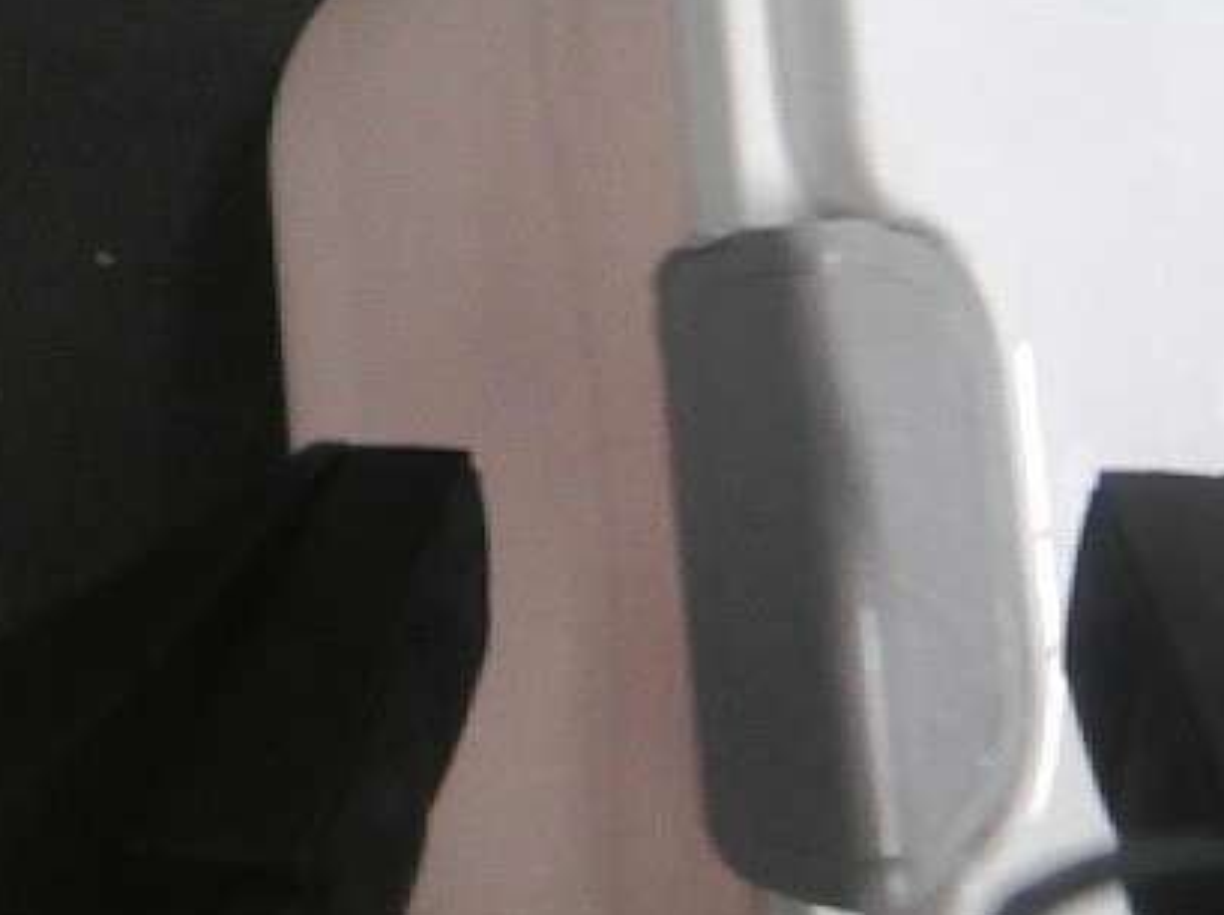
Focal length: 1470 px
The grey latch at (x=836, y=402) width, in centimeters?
3.8 centimeters
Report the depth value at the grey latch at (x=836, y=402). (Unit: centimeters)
15.4 centimeters
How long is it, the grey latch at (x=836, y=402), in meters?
0.069 meters
